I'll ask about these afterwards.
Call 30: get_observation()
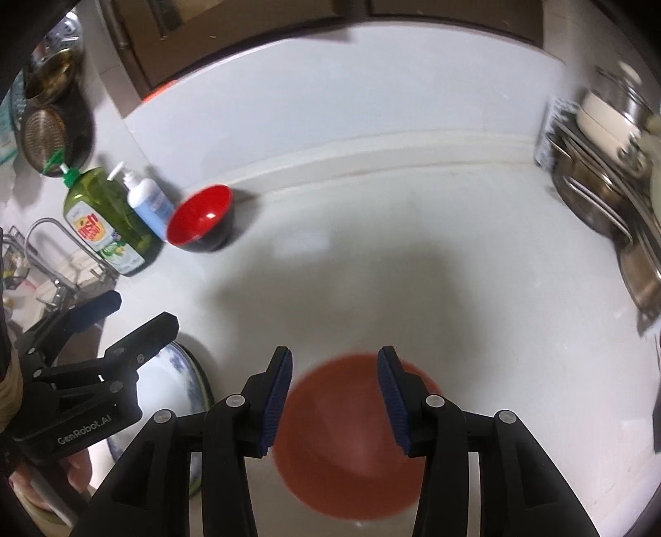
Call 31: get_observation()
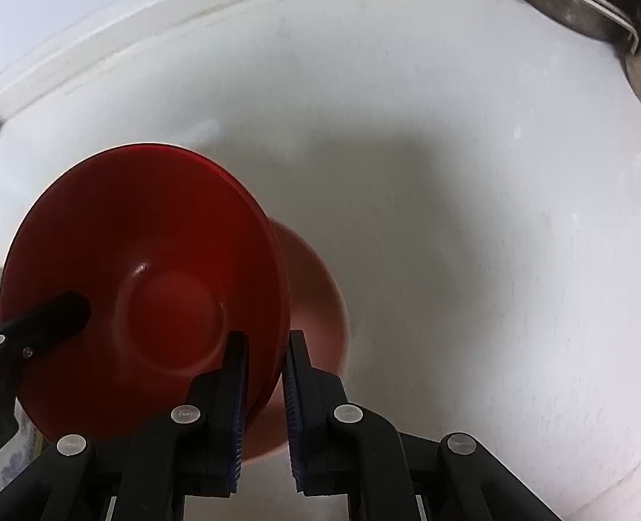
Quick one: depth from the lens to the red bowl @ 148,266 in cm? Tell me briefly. It's roughly 16.1 cm from the lens.
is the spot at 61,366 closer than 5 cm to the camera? No
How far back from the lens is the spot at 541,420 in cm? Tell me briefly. Roughly 19.6 cm.
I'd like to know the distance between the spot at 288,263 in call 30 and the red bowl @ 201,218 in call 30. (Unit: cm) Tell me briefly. Somewhere around 18.6 cm.
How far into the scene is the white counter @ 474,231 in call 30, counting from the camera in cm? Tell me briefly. About 30.0 cm.
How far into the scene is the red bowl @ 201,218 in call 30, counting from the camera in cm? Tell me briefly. 37.1 cm, roughly.
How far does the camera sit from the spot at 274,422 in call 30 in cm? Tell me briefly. Around 7.9 cm.
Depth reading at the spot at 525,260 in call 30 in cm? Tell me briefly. Roughly 26.2 cm.
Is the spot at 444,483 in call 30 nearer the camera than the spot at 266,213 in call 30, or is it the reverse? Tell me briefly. The spot at 444,483 in call 30 is closer.
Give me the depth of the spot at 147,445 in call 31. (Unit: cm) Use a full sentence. The camera is 6.4 cm from the spot at 147,445 in call 31.
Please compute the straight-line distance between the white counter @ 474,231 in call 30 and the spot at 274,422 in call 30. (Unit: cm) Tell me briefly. Best guess: 32.8 cm.
